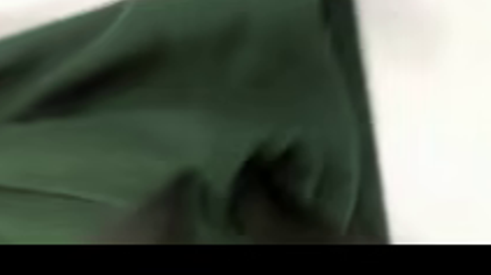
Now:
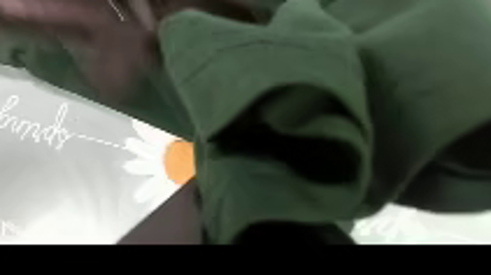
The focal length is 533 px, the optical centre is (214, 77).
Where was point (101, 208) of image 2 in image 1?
out of view
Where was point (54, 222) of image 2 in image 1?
out of view
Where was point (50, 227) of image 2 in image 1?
out of view
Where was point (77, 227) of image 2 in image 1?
out of view
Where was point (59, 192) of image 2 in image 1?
out of view
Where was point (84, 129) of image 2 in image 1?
out of view
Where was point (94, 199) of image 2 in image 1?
out of view
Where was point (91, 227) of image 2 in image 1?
out of view
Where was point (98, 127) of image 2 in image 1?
out of view
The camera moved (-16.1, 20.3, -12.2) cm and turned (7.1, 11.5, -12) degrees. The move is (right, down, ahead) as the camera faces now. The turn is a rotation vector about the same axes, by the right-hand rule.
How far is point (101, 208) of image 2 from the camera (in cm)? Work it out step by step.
Same point in image 1: out of view, so can't triangulate
Estimated depth ≈ 49.8 cm
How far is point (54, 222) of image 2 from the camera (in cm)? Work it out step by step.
Same point in image 1: out of view, so can't triangulate
Estimated depth ≈ 52.6 cm
